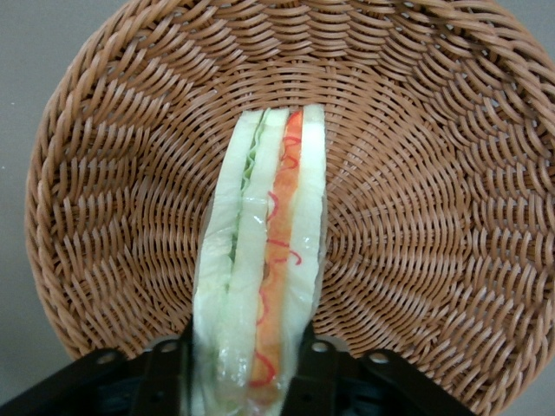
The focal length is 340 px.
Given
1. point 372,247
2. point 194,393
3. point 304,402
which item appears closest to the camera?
point 304,402

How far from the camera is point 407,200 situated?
0.20m

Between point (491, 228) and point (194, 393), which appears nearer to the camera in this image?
point (194, 393)

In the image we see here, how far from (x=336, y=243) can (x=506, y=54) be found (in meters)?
0.13

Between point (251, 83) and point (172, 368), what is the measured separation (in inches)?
6.17

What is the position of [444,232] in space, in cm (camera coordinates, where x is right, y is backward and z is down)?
(10.1, -20.5, 1.2)

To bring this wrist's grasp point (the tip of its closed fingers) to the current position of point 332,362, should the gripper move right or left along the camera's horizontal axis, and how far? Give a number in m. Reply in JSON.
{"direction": "right", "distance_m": 0.029}

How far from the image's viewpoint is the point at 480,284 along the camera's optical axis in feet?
0.68

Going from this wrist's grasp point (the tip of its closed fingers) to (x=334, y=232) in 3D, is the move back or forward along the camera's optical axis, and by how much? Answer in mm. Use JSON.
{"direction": "forward", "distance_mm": 49}

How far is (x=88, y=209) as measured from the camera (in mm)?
197

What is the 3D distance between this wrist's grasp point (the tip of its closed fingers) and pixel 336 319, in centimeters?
8.5

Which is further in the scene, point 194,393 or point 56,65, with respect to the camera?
point 56,65

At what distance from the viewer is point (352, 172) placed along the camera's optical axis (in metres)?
0.20

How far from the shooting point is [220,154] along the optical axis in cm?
20.6

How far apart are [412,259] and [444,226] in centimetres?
2.8

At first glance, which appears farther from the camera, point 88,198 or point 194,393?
point 88,198

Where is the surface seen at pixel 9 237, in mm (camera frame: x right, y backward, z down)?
(-194, -239, 18)

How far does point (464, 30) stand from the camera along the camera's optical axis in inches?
5.81

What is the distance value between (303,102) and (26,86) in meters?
0.18

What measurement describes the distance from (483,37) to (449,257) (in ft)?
0.41

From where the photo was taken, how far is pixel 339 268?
0.22 m

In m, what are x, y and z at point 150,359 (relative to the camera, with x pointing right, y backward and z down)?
(-0.042, -0.108, 0.048)

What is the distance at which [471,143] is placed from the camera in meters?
0.19

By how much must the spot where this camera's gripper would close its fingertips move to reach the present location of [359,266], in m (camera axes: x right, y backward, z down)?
(0.064, -0.054, -0.017)

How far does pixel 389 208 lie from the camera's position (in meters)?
0.21

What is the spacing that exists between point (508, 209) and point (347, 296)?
0.11 m

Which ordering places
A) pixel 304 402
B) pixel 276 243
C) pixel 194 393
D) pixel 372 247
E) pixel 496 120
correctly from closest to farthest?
pixel 304 402 < pixel 194 393 < pixel 276 243 < pixel 496 120 < pixel 372 247
